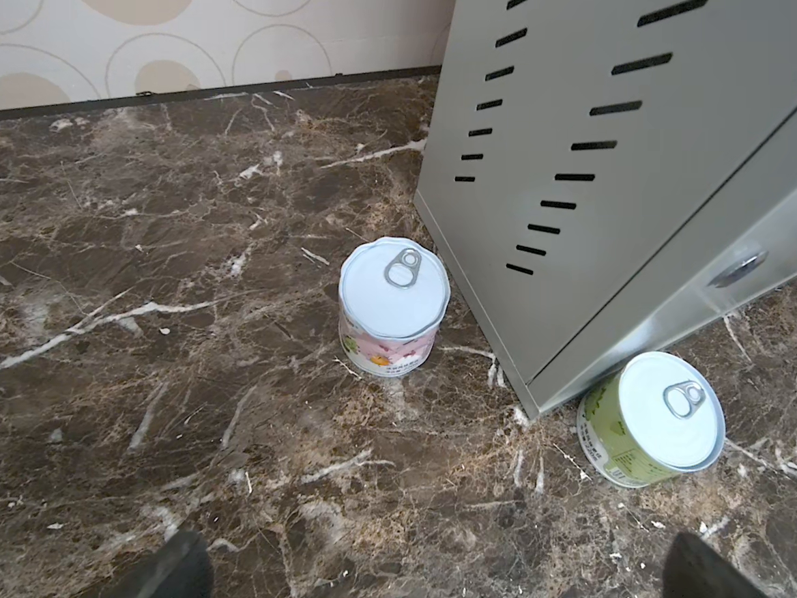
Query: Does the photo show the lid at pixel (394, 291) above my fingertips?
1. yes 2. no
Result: 1
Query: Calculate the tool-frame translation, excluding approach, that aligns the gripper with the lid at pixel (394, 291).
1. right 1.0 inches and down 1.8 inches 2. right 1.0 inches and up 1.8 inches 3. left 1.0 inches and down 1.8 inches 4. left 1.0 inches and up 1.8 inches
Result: 3
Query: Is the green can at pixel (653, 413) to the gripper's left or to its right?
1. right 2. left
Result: 1
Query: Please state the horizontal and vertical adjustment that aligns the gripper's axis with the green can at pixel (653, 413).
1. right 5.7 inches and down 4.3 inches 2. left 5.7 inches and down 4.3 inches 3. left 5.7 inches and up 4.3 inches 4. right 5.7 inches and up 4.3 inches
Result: 1
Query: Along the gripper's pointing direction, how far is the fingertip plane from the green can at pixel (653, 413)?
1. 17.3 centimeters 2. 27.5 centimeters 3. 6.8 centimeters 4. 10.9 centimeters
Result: 1
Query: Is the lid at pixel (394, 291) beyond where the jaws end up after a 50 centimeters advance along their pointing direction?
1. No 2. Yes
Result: 1
